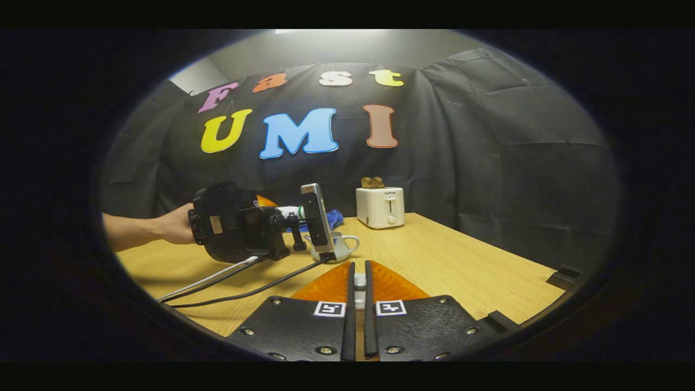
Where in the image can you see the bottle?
(290,210)

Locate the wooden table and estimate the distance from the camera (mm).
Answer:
(461, 266), 241 mm

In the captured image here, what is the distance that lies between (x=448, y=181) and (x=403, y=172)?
220 millimetres

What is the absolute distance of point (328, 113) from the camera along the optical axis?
73.8 cm

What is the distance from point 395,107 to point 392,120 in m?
0.103

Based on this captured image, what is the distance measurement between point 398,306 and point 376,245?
1.175 feet

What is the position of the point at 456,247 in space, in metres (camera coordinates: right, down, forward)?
(0.247, 0.124, 0.327)

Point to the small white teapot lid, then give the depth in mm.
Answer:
(359, 281), 106 mm

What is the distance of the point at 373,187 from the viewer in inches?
24.40

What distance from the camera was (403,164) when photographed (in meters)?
0.789

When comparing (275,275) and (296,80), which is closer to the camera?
(275,275)

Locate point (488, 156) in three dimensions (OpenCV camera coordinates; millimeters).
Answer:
(590, -210, 535)

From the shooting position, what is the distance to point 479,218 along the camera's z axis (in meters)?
0.583

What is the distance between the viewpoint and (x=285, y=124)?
72.2 cm

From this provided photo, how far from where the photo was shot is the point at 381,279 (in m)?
0.103

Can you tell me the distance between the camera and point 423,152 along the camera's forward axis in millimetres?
758

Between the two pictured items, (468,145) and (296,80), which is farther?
(296,80)

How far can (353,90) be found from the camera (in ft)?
2.526

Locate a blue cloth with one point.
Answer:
[332,218]

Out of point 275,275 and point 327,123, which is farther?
point 327,123

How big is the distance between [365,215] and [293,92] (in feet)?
2.753
